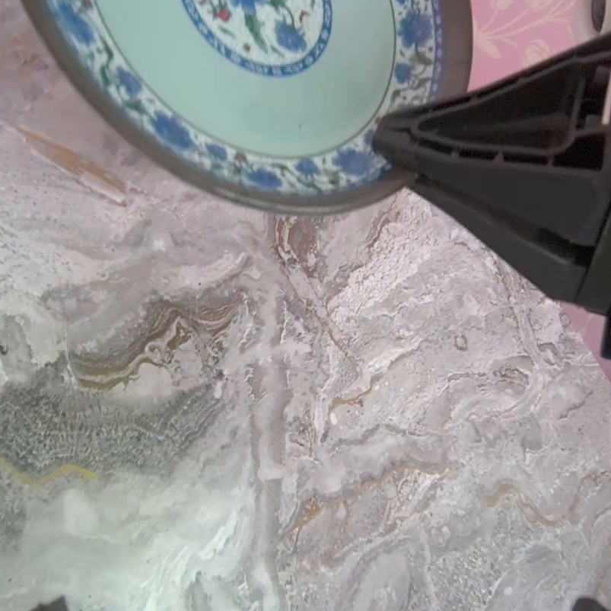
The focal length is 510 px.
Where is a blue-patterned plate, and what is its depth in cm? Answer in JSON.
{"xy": [243, 18], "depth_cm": 17.7}
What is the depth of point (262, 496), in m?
0.225
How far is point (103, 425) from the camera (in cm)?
19.8
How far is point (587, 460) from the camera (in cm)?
38.1
